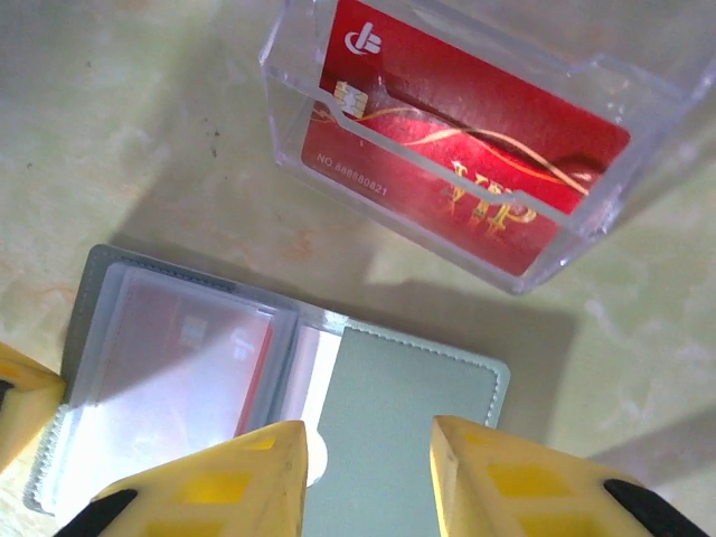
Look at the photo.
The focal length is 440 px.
Across and up/down, how far is the red card @ (470, 145) from where the TCP is pointing?
(A) right 30mm, up 52mm
(B) left 30mm, down 52mm
(C) right 30mm, down 52mm
(D) left 30mm, up 52mm
-> (A)
Measure the sideways offset of the open card holder @ (408, 408) from the jaws.
-> Right 15mm.
How much further along its pointing direction must the tool tip go to reach the level of the red card @ (470, 145)?
(A) 35mm
(B) 61mm
-> (B)
